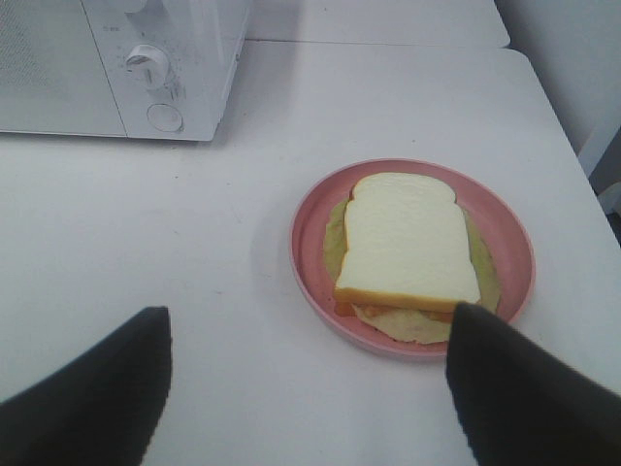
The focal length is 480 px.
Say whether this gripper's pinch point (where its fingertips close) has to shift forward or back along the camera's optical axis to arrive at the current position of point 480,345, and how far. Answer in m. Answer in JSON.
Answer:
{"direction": "back", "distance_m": 0.018}

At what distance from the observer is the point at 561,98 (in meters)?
0.633

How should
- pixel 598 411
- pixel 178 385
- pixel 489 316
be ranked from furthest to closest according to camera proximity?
pixel 178 385 > pixel 489 316 > pixel 598 411

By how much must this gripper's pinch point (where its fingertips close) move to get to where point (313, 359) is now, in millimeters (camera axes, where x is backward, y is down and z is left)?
(-258, 82, -3)

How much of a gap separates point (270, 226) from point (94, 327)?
0.173 meters

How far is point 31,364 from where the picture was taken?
0.374m

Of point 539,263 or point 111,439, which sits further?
point 539,263

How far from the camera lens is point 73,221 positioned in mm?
470

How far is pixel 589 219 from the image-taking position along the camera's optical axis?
0.481m

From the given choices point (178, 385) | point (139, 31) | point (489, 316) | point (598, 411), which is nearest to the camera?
point (598, 411)

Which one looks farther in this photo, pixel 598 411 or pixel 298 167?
pixel 298 167

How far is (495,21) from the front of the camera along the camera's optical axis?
748 mm

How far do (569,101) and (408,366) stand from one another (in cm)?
43.1

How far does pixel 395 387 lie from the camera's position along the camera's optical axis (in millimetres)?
364

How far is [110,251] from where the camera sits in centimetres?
44.7

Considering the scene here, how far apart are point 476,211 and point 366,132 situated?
166 millimetres

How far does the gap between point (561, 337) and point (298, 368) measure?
214 millimetres

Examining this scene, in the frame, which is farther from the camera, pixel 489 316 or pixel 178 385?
pixel 178 385

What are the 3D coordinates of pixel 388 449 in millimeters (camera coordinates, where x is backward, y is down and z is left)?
(-336, 161, -54)

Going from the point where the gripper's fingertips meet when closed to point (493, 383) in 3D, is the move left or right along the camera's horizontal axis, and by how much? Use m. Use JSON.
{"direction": "right", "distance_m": 0.036}

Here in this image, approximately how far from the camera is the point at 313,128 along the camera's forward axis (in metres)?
0.569

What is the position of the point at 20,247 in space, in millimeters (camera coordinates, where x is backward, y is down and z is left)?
(-449, 30, 265)

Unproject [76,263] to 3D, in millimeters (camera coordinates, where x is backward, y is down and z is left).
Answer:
(-437, 44, 209)

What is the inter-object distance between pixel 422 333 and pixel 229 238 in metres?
0.195

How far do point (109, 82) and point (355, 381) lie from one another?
1.180ft

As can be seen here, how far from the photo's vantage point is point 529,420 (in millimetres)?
84

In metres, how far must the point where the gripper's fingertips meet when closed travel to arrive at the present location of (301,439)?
0.252
